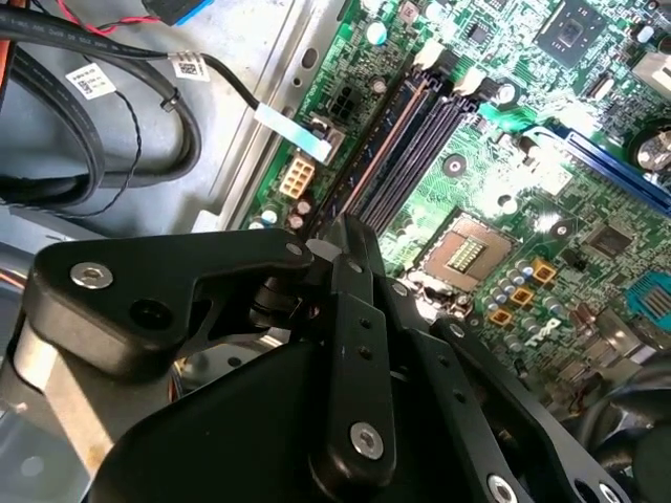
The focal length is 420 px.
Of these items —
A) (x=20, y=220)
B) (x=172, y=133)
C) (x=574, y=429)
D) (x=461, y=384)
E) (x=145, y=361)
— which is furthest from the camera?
(x=574, y=429)

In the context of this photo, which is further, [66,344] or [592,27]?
[592,27]

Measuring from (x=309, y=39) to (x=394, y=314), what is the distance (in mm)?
137

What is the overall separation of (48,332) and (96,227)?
19.3 cm

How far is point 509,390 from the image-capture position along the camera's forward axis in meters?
0.098

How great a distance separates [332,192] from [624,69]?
0.468 ft

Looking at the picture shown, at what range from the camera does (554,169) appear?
0.209m

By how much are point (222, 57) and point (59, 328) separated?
0.165 metres

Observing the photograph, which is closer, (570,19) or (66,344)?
(66,344)

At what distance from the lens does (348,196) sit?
17.9 centimetres

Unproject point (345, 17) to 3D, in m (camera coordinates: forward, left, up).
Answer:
(0.172, -0.005, 0.098)

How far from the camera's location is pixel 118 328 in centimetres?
6.3

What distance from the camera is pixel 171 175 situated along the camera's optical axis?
0.695ft

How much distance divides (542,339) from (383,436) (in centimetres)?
24.5

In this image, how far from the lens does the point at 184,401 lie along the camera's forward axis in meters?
0.064

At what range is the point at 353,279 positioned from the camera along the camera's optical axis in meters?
0.113

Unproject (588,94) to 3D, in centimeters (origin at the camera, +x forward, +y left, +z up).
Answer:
(18.9, -11.7, 7.2)

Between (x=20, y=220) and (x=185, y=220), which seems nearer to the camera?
(x=20, y=220)

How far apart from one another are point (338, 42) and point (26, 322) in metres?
0.158

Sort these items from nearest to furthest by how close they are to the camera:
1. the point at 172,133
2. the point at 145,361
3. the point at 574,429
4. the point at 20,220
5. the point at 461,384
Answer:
the point at 145,361 < the point at 461,384 < the point at 20,220 < the point at 172,133 < the point at 574,429

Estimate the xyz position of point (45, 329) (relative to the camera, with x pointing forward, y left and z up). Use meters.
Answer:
(0.065, 0.045, -0.012)

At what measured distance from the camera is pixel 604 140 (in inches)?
7.94

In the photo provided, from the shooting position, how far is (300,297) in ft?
0.363
